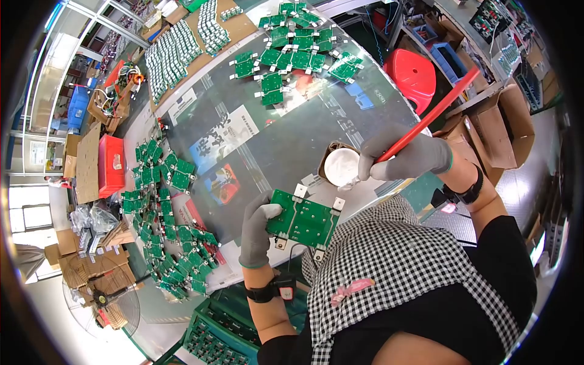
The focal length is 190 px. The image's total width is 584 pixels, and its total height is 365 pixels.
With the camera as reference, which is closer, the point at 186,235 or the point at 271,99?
the point at 271,99

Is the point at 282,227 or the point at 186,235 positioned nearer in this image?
the point at 282,227

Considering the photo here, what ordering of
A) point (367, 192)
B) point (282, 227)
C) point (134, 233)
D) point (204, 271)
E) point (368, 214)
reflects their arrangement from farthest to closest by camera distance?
1. point (134, 233)
2. point (204, 271)
3. point (367, 192)
4. point (368, 214)
5. point (282, 227)

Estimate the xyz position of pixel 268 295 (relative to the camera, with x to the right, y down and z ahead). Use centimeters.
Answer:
(-3.9, 22.6, 29.9)

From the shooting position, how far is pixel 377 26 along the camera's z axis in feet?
3.617

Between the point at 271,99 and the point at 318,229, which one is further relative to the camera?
the point at 271,99

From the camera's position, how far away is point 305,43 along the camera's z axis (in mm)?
530

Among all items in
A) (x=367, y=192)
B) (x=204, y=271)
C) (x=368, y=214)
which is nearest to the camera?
(x=368, y=214)

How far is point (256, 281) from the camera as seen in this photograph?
301 millimetres

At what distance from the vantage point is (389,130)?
0.193 metres

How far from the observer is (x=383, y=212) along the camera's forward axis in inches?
16.05

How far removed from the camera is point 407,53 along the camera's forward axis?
728 mm

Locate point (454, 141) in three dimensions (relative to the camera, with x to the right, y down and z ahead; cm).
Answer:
(100.0, -20.1, 78.7)

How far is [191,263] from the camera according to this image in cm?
62.4

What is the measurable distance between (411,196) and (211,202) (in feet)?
4.490

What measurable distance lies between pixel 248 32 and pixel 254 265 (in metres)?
0.811

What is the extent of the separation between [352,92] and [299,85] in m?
0.176

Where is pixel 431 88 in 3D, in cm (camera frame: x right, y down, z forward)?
(79.7, -48.6, 73.6)

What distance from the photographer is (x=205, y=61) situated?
629mm

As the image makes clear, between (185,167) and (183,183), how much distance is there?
6.4 cm

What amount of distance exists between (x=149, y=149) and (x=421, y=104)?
143.1cm

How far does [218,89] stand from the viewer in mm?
626

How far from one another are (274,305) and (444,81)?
1.812 m
